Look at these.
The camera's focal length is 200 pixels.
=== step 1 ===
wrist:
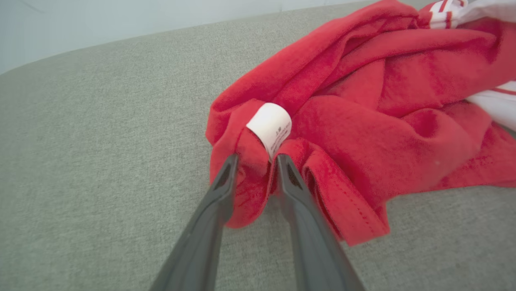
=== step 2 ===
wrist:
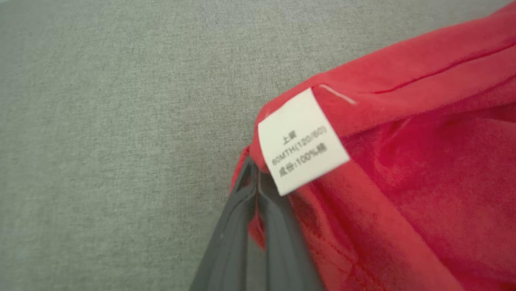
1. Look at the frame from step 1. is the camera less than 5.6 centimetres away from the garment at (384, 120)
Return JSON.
{"result": false}
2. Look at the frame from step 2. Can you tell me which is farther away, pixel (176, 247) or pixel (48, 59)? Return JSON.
{"result": "pixel (48, 59)"}
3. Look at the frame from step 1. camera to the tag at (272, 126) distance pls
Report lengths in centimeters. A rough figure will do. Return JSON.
{"result_cm": 10}
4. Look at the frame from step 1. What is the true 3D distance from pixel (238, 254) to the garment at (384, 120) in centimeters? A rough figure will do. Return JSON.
{"result_cm": 10}
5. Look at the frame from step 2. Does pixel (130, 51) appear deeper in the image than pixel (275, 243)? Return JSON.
{"result": true}
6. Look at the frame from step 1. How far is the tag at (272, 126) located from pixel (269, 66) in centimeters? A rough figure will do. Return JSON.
{"result_cm": 4}
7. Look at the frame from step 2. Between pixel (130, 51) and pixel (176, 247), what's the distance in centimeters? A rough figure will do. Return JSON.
{"result_cm": 12}
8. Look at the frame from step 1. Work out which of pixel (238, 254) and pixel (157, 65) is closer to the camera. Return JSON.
{"result": "pixel (238, 254)"}
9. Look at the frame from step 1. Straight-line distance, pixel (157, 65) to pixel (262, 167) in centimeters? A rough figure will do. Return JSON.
{"result_cm": 18}
